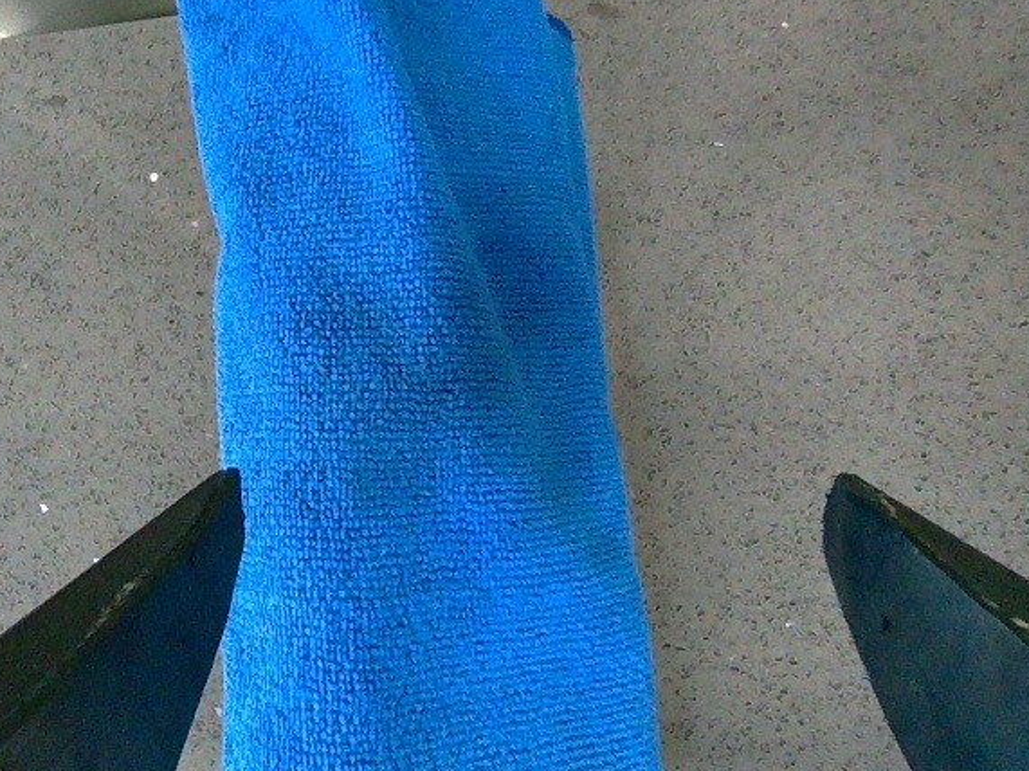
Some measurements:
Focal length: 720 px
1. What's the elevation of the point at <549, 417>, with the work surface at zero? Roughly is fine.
138 mm
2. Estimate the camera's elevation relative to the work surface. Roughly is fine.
316 mm
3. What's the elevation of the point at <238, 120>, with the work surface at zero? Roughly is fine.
160 mm
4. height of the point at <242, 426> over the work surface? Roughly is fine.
158 mm
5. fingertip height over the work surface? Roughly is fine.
212 mm
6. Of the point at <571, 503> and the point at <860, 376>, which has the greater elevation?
The point at <571, 503>
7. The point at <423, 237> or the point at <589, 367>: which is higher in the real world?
The point at <423, 237>
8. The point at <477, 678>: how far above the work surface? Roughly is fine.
151 mm
